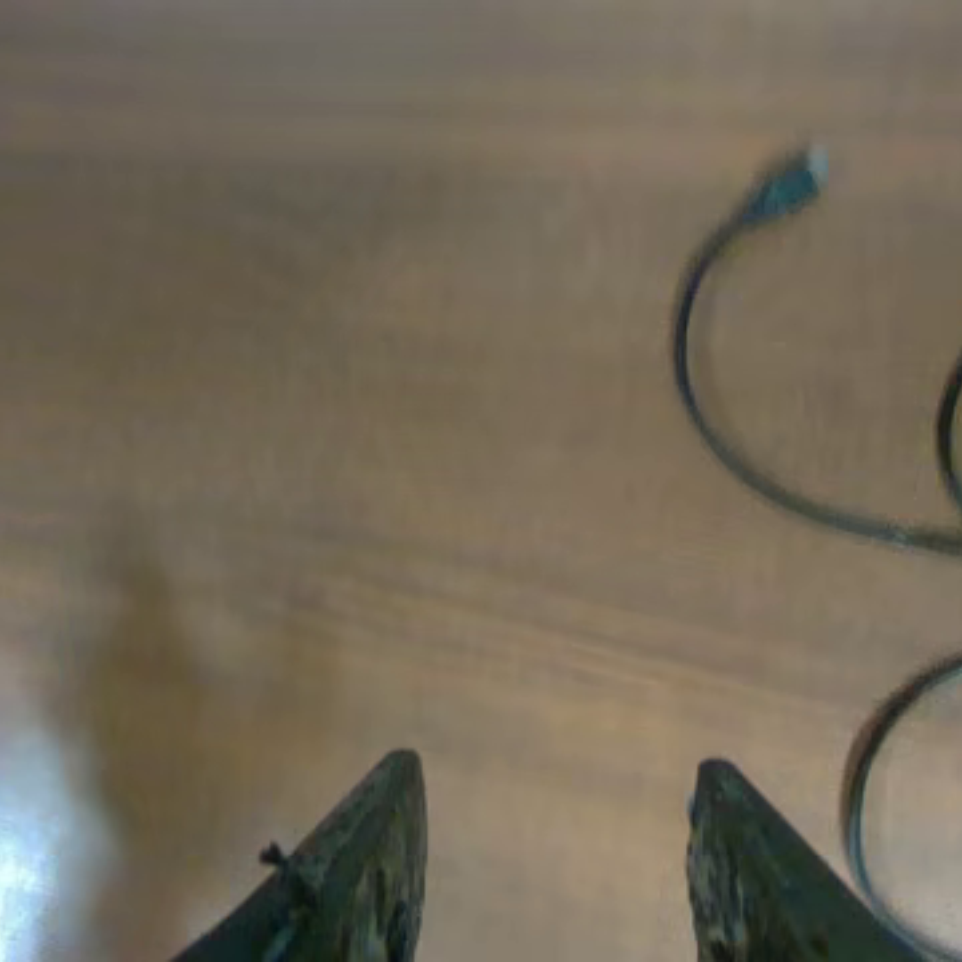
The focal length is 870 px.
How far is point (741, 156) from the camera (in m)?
0.479
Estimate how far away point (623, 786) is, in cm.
41.8
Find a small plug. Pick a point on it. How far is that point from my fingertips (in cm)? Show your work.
Where the fingertips would meet: pixel (562, 798), depth: about 9.5 cm
Small plug: pixel (794, 177), depth: about 45.4 cm
Ahead = object depth - fingertip depth = 45.4 - 9.5 = 35.9 cm
Right of the fingertips: about 12.1 cm
Down from the fingertips: about -19.4 cm
Straight-line distance = sqrt(ahead^2 + right^2 + down^2) = sqrt(35.9^2 + 12.1^2 + (-19.4)^2) = 42.6 cm
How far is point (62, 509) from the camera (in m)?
0.519
